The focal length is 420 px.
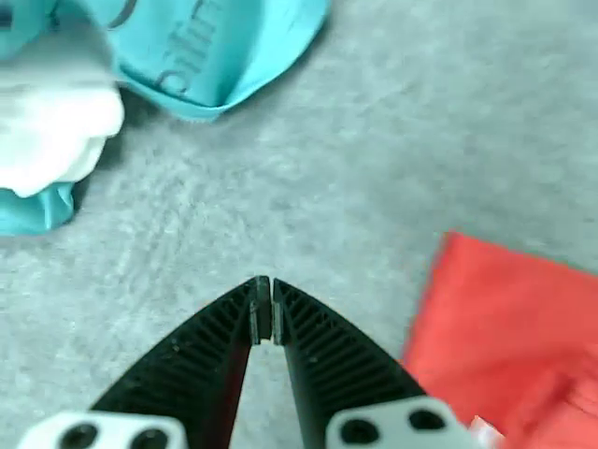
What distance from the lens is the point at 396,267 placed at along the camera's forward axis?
0.24 meters

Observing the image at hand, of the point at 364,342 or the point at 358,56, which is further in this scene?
the point at 358,56

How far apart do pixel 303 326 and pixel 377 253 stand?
0.475ft

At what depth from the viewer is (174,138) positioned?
0.22 m

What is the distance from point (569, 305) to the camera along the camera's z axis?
0.25 meters

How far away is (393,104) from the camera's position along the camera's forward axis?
23.0 centimetres

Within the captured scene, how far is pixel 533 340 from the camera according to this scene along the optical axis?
24.9 cm

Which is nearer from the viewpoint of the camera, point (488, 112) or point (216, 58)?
point (216, 58)

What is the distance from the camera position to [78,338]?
9.32 inches

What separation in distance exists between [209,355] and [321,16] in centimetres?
18.0

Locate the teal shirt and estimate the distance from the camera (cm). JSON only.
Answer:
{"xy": [223, 48], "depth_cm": 19.9}

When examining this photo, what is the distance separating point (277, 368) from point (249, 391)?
0.84 inches

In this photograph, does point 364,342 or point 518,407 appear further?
point 518,407

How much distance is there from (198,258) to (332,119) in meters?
0.10

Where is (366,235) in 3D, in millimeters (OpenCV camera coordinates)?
(44, 9, 238)

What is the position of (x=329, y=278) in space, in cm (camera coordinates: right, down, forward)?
(2.4, 3.4, 24.0)

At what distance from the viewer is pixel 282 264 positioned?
23.7 centimetres

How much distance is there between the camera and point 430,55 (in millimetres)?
228
